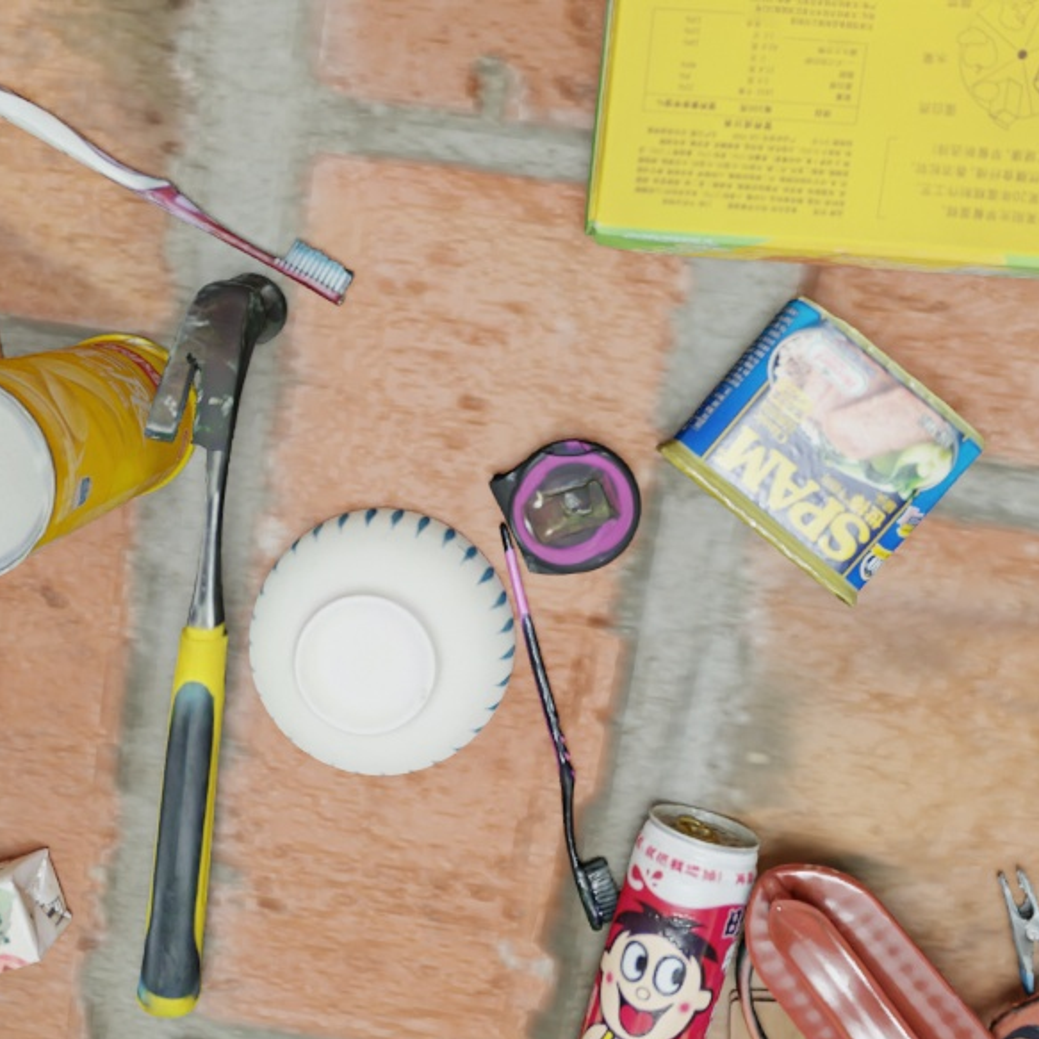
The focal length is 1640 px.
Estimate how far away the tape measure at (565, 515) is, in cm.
68.6
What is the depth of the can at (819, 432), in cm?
66.3
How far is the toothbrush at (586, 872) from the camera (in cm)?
72.0
